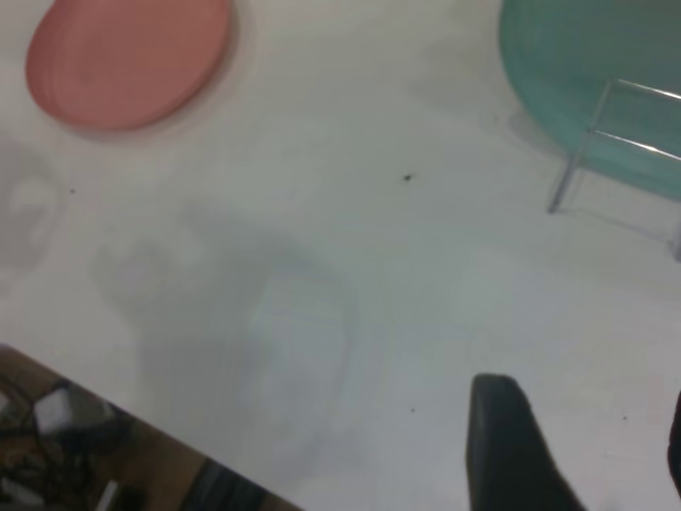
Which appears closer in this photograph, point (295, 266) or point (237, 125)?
point (295, 266)

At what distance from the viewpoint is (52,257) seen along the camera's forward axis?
532mm

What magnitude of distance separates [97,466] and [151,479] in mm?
153

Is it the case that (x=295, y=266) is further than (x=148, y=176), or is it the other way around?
(x=148, y=176)

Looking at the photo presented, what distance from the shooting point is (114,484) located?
1476mm

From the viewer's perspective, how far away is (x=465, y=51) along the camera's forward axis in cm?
51.3

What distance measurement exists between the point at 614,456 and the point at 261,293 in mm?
253

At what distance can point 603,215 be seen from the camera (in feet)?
1.434

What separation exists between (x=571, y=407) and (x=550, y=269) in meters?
0.090

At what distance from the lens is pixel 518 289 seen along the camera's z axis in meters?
0.432

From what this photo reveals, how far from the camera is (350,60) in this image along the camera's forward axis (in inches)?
21.16

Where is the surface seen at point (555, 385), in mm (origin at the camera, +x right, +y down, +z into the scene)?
(137, 78, 403)

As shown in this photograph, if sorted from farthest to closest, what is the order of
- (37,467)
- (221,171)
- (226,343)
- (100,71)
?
(37,467) → (100,71) → (221,171) → (226,343)

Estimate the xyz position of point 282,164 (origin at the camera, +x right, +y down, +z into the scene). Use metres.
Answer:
(-0.042, -0.076, 0.514)

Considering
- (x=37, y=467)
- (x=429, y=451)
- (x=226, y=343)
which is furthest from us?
(x=37, y=467)

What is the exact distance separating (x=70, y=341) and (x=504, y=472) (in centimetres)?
46.6

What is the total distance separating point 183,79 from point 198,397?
0.277 meters

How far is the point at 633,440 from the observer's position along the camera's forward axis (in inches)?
15.04

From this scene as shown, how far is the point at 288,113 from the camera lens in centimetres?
53.1

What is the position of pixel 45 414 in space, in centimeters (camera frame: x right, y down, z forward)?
(-69.6, 37.1, 157.1)

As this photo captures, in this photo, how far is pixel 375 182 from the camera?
19.20 inches

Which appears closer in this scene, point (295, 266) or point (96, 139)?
point (295, 266)

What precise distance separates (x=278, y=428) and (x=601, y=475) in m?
0.201
